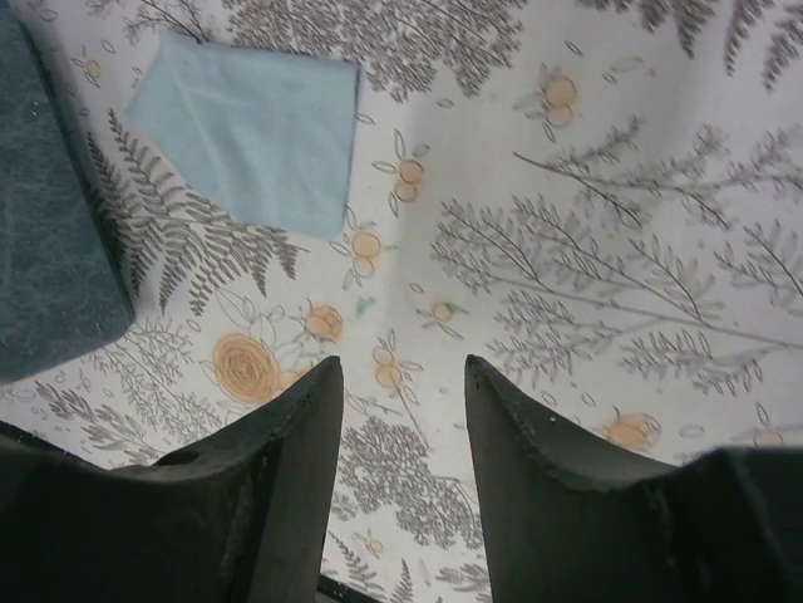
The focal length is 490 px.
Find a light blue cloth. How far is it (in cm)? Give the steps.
Pixel: (255, 124)
Opposite edges: (227, 209), (256, 49)
Apparent span = √((256 - 227)² + (209 - 49)²) = 163 px
True span ≈ 7.0 cm
Distance = focal length × true span / apparent span = 490 × 7.0 / 163 = 21.0 cm
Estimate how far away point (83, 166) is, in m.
0.249
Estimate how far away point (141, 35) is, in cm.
21.6
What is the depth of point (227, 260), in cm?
23.7
